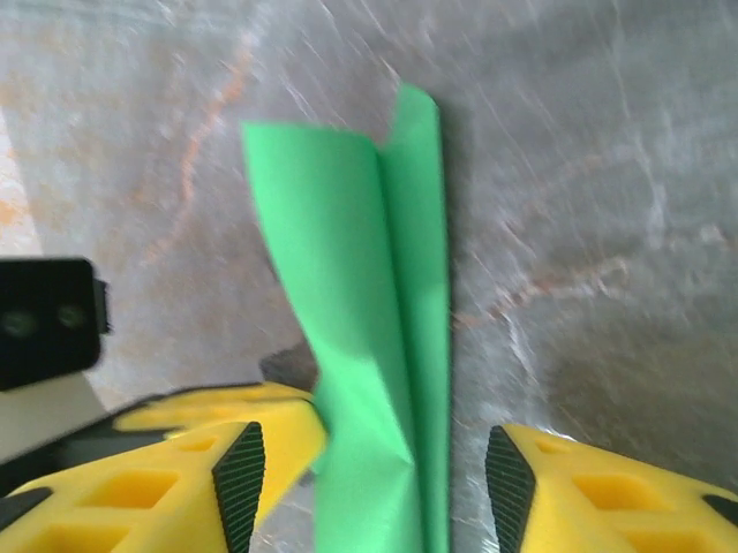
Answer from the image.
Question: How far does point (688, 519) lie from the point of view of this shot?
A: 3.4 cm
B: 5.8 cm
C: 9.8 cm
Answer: B

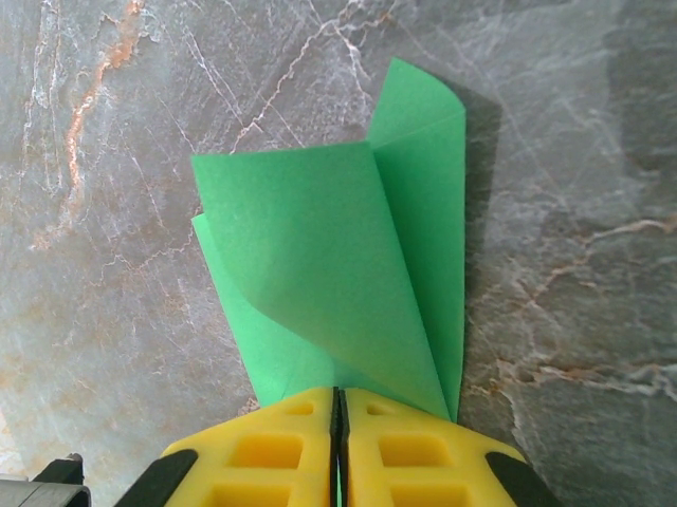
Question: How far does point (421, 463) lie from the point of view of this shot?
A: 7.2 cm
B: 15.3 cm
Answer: A

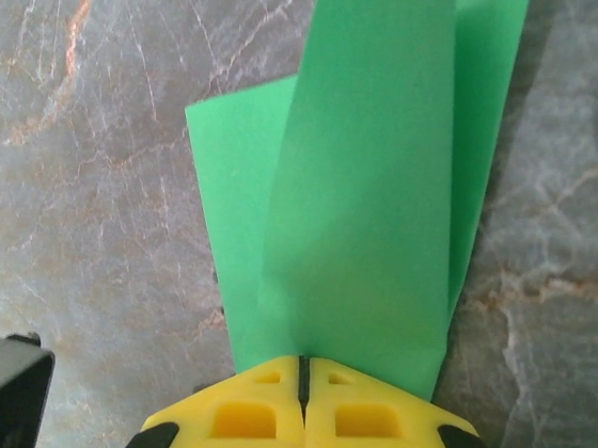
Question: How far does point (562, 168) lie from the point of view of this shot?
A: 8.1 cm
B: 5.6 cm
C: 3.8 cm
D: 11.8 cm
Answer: B

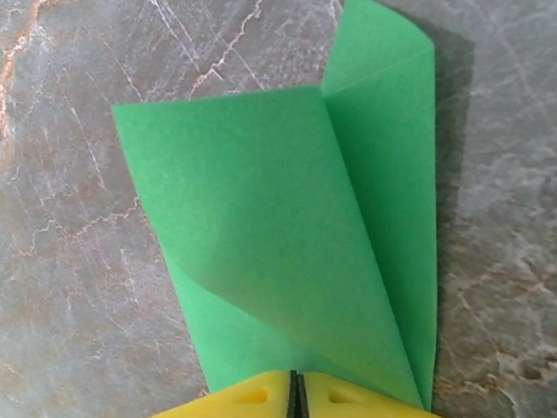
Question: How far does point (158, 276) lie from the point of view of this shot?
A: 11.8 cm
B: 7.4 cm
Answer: A

